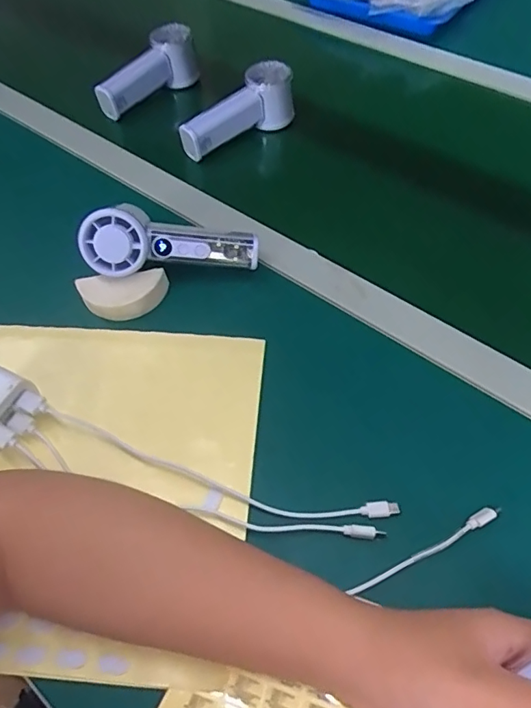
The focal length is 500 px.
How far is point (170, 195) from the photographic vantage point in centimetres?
59.4

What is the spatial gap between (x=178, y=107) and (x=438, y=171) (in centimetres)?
40.0

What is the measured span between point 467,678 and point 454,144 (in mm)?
717

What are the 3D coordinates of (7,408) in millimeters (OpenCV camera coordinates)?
(-190, 40, 364)

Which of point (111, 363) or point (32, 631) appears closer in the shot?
point (32, 631)

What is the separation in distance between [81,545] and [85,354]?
0.670 ft

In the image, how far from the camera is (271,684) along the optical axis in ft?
0.95

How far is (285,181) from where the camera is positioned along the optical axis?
70.5 centimetres

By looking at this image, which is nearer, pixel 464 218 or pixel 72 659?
pixel 72 659

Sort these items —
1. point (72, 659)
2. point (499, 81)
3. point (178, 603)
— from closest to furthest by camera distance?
point (178, 603), point (72, 659), point (499, 81)

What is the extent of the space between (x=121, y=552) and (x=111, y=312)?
9.18 inches

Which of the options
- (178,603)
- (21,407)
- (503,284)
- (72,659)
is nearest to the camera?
(178,603)

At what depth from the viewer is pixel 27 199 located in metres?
0.83

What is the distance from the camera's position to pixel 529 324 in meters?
0.90

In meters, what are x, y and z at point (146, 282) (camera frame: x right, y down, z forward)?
(-0.106, -0.064, 0.441)

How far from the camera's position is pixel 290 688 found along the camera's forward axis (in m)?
0.29

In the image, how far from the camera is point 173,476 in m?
0.36

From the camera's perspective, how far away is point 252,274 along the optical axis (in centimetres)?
45.9

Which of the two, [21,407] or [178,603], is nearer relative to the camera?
[178,603]

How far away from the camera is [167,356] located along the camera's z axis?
0.42 meters

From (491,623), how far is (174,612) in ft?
0.54

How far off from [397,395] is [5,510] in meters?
0.30

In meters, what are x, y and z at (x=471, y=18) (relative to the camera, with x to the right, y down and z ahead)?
(0.294, -0.478, 0.705)
